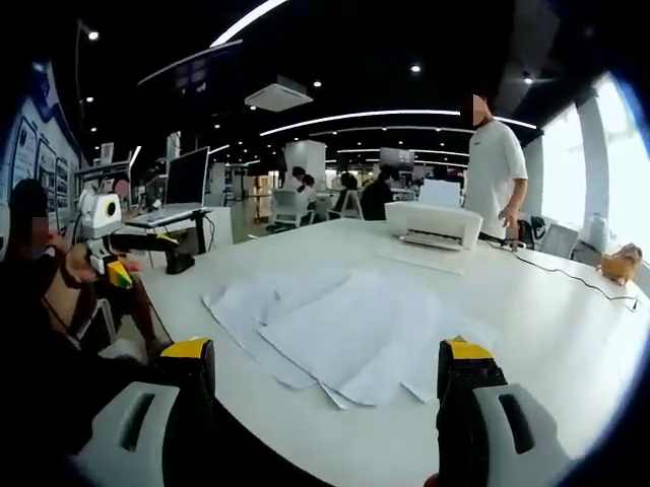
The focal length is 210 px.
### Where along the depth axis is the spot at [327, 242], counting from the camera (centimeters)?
about 78.9 centimeters

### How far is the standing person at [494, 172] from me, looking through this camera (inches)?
about 30.9 inches

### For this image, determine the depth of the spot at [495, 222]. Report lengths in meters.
about 0.827 meters

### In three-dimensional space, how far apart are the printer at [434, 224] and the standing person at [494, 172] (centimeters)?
about 49.2 centimeters

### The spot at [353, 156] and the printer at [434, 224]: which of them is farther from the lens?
the spot at [353, 156]

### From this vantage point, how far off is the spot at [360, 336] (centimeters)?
about 29.4 centimeters

